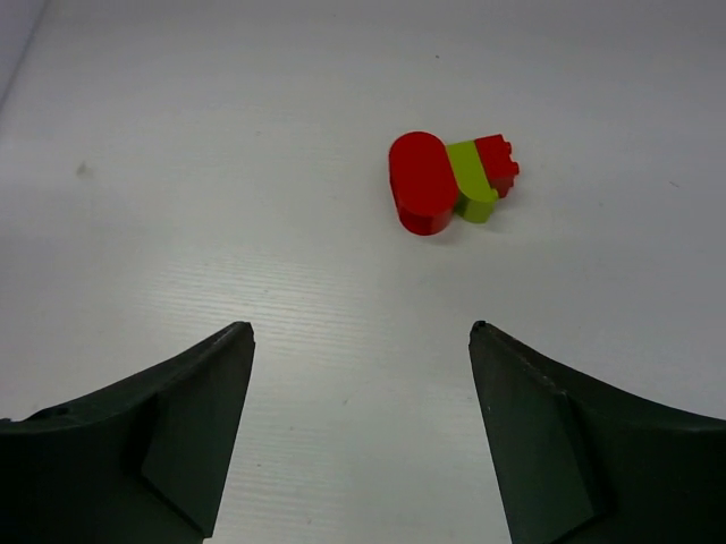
Along the approach axis, how far is the red lego at (495, 150) ahead of the jaws? A rough figure will do. Reply in plain English. The remaining forward travel before the fingers are even with the red lego at (495, 150) is 17 cm.
I need the distance from the fingertips to the lime green lego at (478, 197). A rough figure will do. Reply in plain English. The gap from the gripper tips to the lime green lego at (478, 197) is around 16 cm.
What lateral offset separates the red lego at (495, 150) from the gripper's fingertips? A rough figure will do. Reply in plain English. With respect to the gripper tips, the lateral displacement of the red lego at (495, 150) is 9 cm to the right.
